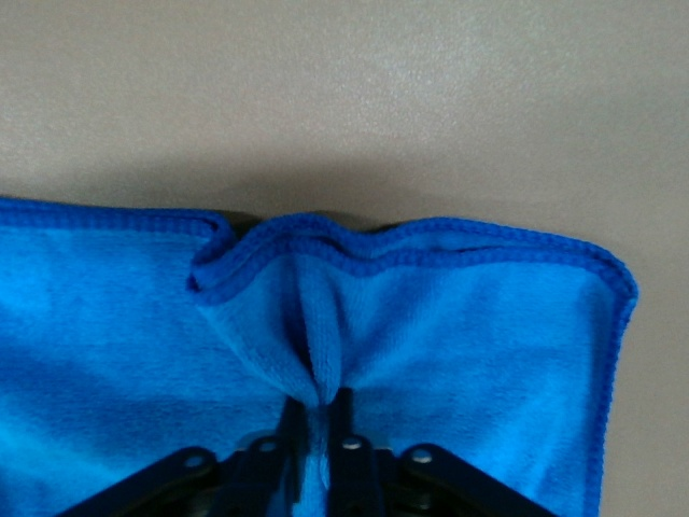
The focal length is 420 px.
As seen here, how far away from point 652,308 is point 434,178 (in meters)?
0.089

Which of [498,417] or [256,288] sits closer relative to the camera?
[256,288]

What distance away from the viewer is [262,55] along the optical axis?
119mm

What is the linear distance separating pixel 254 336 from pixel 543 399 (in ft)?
0.349

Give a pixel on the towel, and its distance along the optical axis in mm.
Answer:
[453, 334], 144 mm

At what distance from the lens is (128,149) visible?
12.7 cm

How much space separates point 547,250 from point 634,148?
0.129 ft

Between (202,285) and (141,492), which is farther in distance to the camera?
(202,285)

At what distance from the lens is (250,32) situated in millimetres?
118

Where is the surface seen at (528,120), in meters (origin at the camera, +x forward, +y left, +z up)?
(0.124, -0.054, 0.042)

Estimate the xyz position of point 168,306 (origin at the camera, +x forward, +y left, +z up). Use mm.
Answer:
(137, 59, -15)

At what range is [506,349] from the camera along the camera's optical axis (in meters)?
0.146

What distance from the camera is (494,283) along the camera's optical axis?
0.462 ft

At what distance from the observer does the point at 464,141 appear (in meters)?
0.126

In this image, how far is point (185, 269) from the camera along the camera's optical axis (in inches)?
5.28

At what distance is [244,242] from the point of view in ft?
0.417

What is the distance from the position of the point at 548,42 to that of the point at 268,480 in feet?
0.455

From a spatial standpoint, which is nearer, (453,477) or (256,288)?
(453,477)
